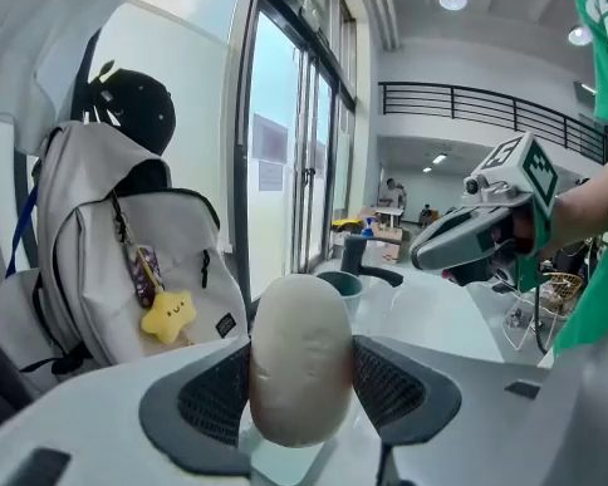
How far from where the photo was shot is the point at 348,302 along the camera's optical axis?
0.823ft

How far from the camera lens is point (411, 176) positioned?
16.128 feet

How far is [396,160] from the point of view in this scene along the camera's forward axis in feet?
15.468

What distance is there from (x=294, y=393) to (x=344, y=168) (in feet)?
10.824

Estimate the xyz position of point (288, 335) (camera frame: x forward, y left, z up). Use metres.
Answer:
(0.081, 0.007, -0.043)

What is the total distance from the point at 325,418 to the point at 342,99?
11.161 feet

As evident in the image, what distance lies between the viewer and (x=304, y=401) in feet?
0.236

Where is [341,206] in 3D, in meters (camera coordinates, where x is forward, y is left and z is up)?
(3.195, -0.637, 0.628)

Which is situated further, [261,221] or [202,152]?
[261,221]

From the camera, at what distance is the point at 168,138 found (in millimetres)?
330

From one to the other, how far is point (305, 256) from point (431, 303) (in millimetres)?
1660

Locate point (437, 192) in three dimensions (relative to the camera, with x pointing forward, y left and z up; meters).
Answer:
(4.803, -3.900, 1.468)

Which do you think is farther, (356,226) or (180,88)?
(356,226)

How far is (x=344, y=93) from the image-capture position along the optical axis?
2447mm

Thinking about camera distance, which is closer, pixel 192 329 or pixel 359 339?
pixel 359 339

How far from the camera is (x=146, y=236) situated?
235 millimetres

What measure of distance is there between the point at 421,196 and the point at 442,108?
2469 mm

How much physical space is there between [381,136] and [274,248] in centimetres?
383.2

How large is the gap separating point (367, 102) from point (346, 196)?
175.1 cm

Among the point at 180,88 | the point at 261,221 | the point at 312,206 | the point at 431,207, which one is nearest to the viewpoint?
the point at 180,88

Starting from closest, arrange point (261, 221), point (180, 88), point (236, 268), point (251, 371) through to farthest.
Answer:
point (251, 371), point (180, 88), point (236, 268), point (261, 221)

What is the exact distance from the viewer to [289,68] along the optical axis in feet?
4.121

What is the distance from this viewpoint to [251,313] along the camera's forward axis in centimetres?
138.3
